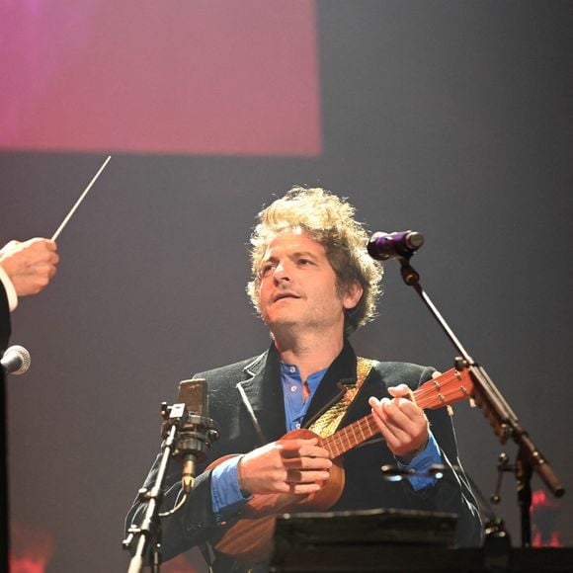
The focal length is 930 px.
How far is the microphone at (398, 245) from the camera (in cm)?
333.8
